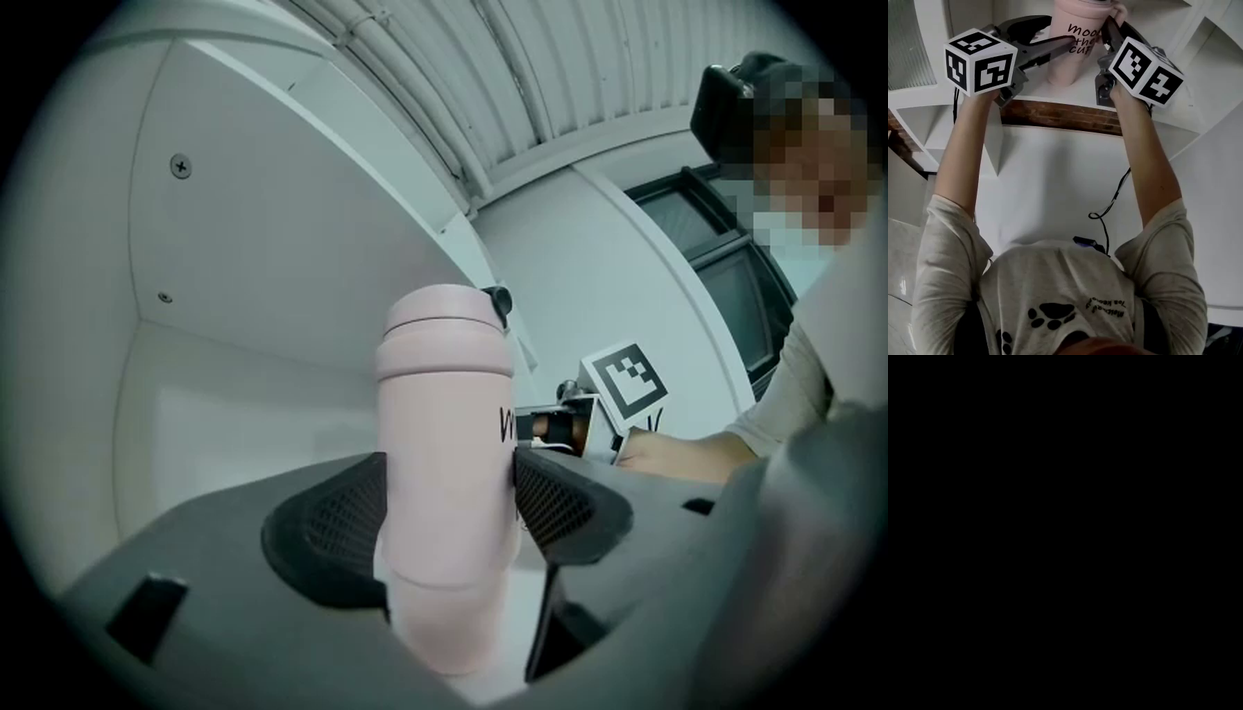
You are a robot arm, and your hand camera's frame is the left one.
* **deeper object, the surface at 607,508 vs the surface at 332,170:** the surface at 332,170
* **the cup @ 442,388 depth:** 8.3 centimeters
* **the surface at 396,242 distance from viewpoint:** 12.3 centimeters
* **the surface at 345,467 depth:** 6.3 centimeters
